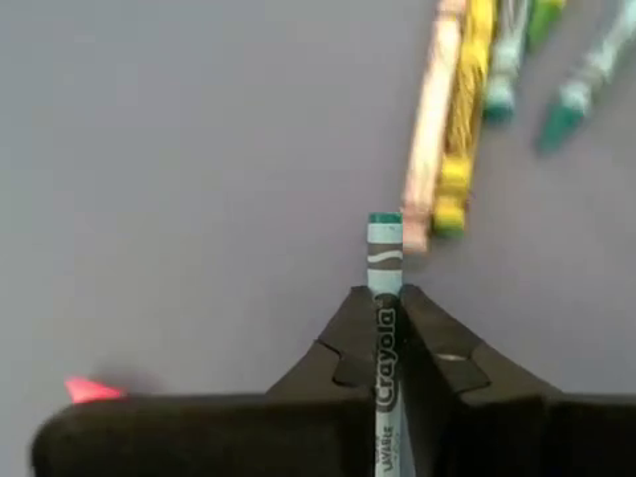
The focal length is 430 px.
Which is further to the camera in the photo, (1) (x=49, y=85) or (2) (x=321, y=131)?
(1) (x=49, y=85)

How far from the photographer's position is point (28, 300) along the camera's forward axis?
0.150m

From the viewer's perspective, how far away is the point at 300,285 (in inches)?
5.12

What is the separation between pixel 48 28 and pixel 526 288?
184mm

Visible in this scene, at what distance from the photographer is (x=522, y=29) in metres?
0.119

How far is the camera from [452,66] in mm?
120

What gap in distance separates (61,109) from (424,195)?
129 millimetres

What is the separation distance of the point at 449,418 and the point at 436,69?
95 millimetres

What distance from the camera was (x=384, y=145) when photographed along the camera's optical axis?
0.129 meters

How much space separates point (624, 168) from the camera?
11.3 centimetres

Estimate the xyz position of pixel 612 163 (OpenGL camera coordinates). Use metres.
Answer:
(0.082, 0.021, -0.114)

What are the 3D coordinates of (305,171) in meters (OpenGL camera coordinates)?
(-0.004, 0.021, -0.134)

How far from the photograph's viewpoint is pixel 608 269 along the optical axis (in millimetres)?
111

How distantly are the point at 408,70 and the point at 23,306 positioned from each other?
5.79 inches

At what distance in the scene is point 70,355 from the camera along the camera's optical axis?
0.144m

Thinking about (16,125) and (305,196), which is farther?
(16,125)

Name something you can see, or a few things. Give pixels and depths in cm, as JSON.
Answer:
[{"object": "teal crayon", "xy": [386, 252], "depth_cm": 10.3}]

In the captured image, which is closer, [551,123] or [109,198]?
[551,123]
